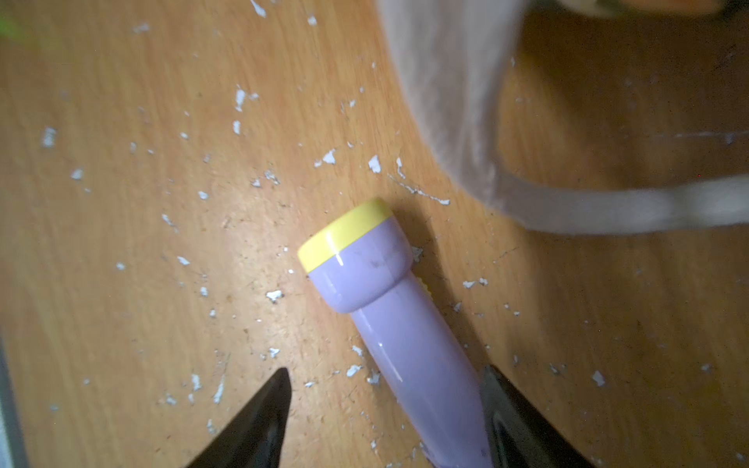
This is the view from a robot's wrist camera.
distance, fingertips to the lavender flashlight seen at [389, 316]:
2cm.
